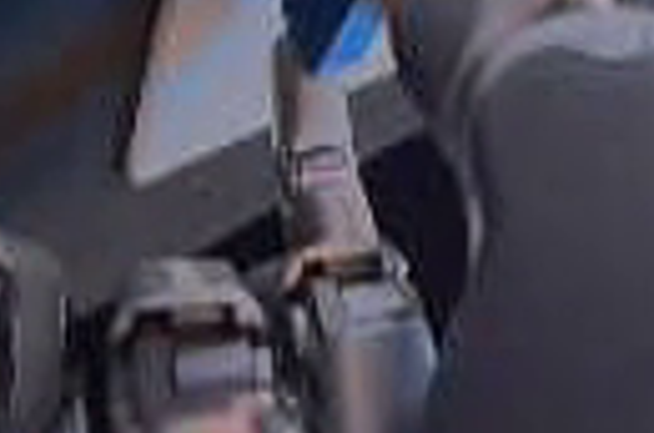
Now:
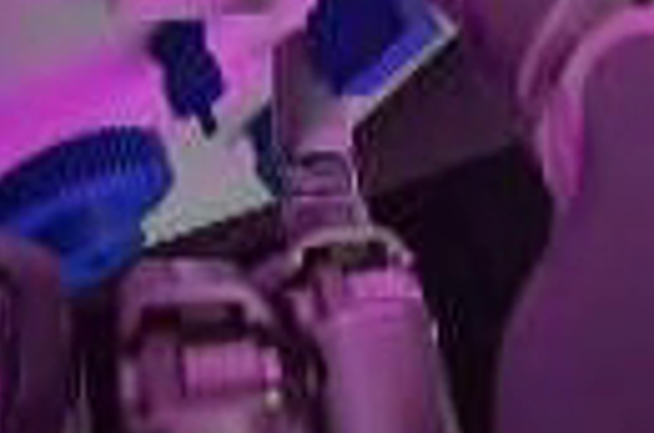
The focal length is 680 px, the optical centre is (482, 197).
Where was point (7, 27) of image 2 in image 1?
out of view
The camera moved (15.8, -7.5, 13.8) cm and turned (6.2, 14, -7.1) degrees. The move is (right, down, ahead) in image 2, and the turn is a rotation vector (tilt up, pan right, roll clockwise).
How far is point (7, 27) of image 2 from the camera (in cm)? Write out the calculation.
Same point in image 1: out of view, so can't triangulate
Depth ≈ 10.1 cm
